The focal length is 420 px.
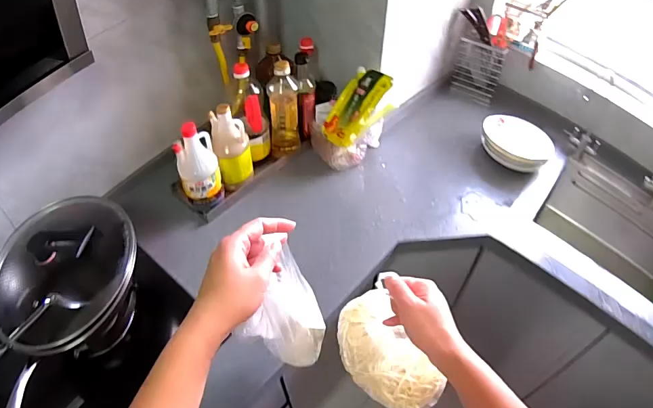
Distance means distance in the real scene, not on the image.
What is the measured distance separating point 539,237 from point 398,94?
0.592m

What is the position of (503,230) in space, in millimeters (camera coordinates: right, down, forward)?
(409, 52, 906)

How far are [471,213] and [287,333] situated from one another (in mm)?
574

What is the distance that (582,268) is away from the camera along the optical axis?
33.16 inches

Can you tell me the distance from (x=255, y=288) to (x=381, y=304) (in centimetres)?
24.9

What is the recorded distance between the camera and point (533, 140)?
1074 mm

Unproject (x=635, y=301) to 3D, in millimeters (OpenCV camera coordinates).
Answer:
(736, 203, 778)

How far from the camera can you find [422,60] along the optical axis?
1.212 meters

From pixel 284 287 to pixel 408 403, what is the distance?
231 millimetres

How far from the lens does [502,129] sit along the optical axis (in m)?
1.090

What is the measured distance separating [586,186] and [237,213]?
1041 millimetres

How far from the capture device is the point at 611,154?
3.433 feet

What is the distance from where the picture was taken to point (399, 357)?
0.527 meters

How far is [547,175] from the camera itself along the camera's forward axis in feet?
3.475

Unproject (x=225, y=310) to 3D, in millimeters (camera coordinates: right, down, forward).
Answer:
(-94, 95, 367)

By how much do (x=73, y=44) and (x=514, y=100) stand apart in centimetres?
120.7

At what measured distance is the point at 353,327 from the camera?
57.8cm

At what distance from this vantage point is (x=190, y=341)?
13.45 inches
